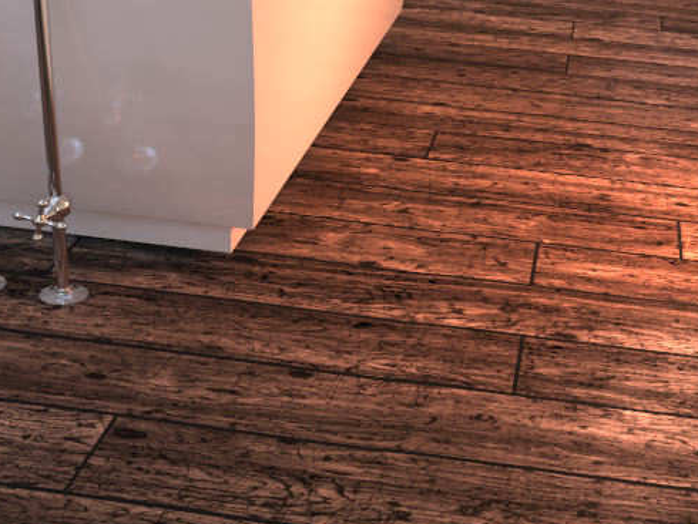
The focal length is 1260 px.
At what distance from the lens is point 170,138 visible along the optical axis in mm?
2280

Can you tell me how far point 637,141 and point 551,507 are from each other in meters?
1.64

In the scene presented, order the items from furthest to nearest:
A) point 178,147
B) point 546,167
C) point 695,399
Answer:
point 546,167, point 178,147, point 695,399

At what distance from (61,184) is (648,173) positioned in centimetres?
147

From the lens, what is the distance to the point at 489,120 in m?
3.35

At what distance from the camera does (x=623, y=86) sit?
3679 mm

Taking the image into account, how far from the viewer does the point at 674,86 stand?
3704 mm

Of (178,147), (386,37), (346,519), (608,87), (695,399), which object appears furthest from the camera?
(386,37)

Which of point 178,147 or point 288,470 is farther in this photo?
point 178,147

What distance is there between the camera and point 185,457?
1910 millimetres

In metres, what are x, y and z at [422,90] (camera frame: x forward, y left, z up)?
(3.55, -0.21, 0.48)

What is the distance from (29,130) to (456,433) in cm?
97

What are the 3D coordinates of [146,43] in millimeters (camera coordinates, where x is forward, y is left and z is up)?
(2140, 337, 365)

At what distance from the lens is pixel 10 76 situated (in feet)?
7.38

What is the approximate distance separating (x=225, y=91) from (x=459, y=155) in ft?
3.40

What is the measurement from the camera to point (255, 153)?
2.27 m

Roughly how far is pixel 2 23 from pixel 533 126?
1.57 meters

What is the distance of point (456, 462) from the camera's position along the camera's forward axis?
192 centimetres

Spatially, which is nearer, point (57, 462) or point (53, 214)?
point (57, 462)

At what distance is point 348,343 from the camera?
223cm

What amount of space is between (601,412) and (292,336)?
1.84 ft

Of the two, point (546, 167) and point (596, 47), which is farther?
point (596, 47)

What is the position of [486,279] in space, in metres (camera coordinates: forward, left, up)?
(2.48, -0.27, -0.04)
